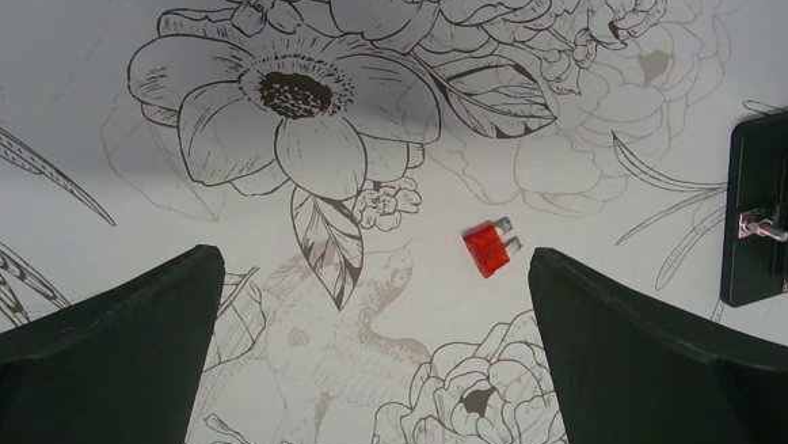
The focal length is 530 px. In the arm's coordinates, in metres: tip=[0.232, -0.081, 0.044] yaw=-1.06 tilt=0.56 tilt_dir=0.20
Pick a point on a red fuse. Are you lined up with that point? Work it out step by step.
Red fuse: at (486, 245)
Going straight down, the gripper lands at: (340, 203)
Gap right in the image: about 0.055 m
Gap up in the image: about -0.021 m
Image right, in the arm's axes = (cos(yaw), sin(yaw)) = (cos(-1.06), sin(-1.06)) = (0.489, -0.872)
Image up, in the arm's axes = (-sin(yaw), cos(yaw)) = (0.872, 0.489)
Move = gap right * image right + gap up * image up = 0.055 * (0.489, -0.872) + (-0.021) * (0.872, 0.489) = (0.009, -0.058) m
Target = tip + move = (0.232, -0.081) + (0.009, -0.058) = (0.241, -0.139) m
Length of the move = sqrt(0.009^2 + (-0.058)^2) = 0.059 m
Lined up (within 0.02 m)? 0.059 >= 0.02, so no
